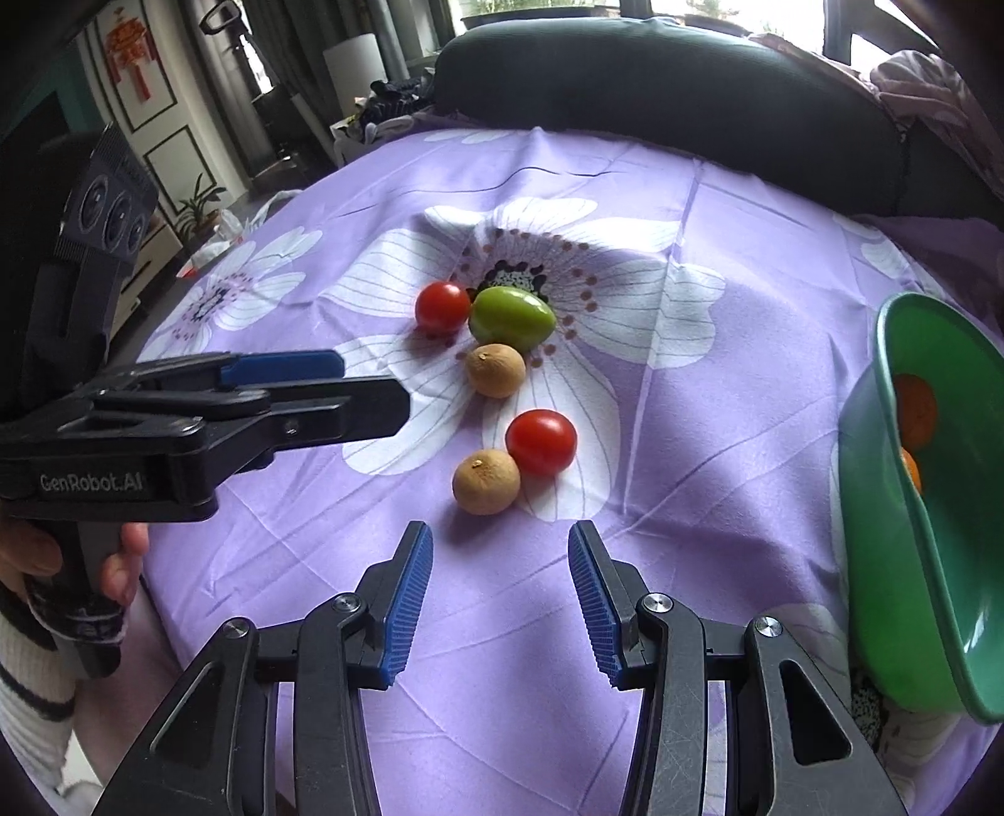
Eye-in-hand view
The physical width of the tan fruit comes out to 1.0 inches.
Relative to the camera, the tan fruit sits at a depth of 5.5 inches.
